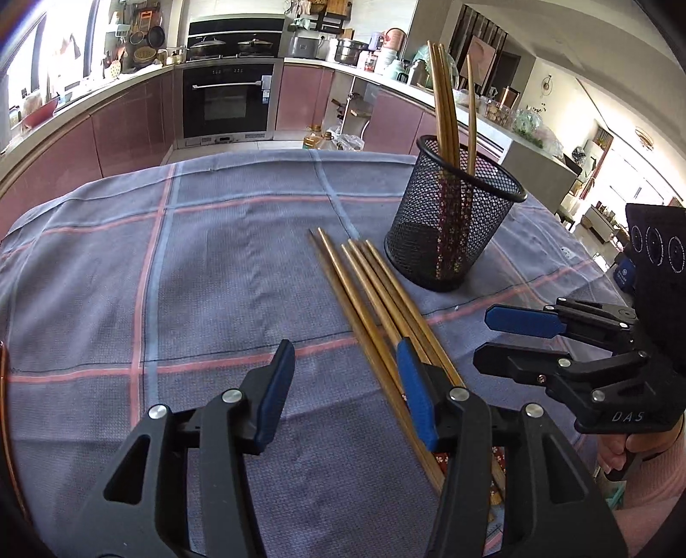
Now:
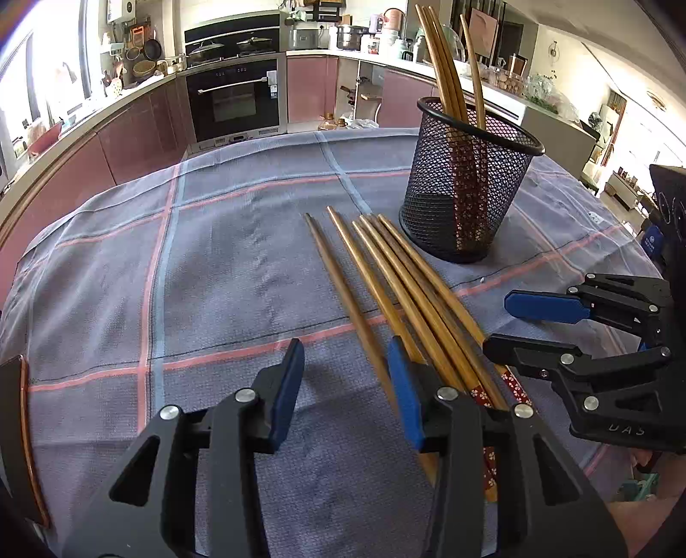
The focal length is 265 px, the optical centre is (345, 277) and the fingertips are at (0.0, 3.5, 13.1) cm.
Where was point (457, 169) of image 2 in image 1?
[444, 205]
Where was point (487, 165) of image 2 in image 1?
[472, 204]
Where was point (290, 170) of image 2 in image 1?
[285, 186]
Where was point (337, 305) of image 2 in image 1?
[326, 323]
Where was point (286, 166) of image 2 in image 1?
[280, 181]
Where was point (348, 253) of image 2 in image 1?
[336, 274]
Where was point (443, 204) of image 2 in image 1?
[427, 235]
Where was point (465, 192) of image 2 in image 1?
[449, 226]
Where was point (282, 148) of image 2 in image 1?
[278, 162]
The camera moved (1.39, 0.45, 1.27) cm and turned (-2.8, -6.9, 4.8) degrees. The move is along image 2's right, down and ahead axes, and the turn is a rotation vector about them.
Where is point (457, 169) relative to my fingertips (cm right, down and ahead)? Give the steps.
Match in image 1: (444, 205)
Lens distortion: too large to triangulate
Estimated depth ≈ 13.4 cm
Right of the camera ≈ 6.5 cm
Down from the camera ≈ -6.2 cm
From the fingertips = (right, down, depth) - fingertips = (6.5, -6.2, 13.4) - (0.0, 3.5, 13.1) = (6.5, -9.7, 0.3) cm
Between the fingers? no
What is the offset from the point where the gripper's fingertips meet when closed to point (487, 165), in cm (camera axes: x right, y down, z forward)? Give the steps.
Match in image 1: (472, 204)
Lens distortion: too large to triangulate
Estimated depth ≈ 12.3 cm
Right of the camera ≈ 8.0 cm
Down from the camera ≈ -6.3 cm
From the fingertips = (right, down, depth) - fingertips = (8.0, -6.3, 12.3) - (0.0, 3.5, 13.1) = (8.0, -9.8, -0.8) cm
Between the fingers? no
